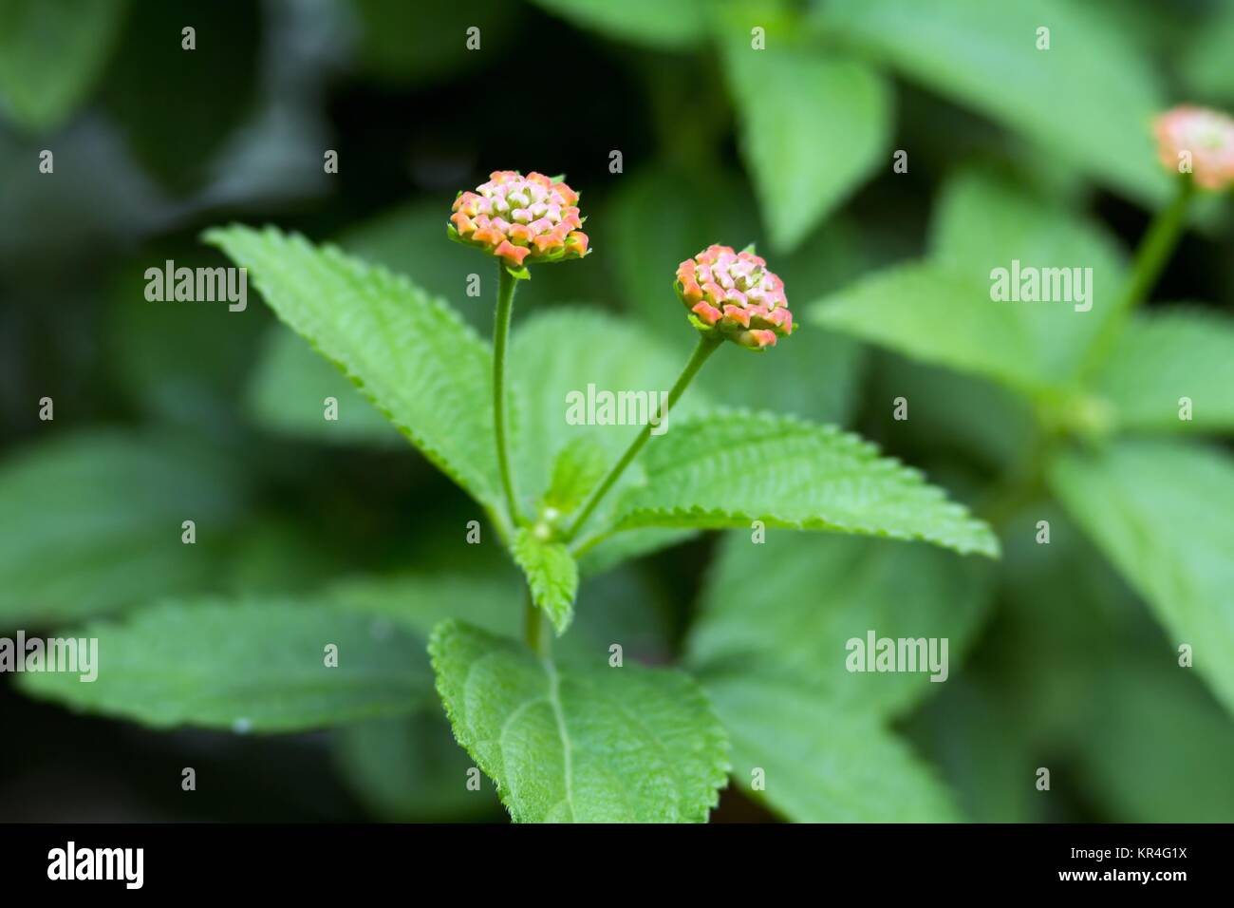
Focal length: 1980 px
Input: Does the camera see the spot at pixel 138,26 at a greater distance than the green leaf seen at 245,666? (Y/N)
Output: Y
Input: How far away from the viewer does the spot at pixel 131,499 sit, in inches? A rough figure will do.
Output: 20 inches
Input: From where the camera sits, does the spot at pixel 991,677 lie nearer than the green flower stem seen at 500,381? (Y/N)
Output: N
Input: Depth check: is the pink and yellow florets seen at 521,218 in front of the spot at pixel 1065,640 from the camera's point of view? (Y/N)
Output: Y
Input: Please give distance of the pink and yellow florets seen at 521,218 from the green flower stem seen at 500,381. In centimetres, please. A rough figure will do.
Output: 3 centimetres
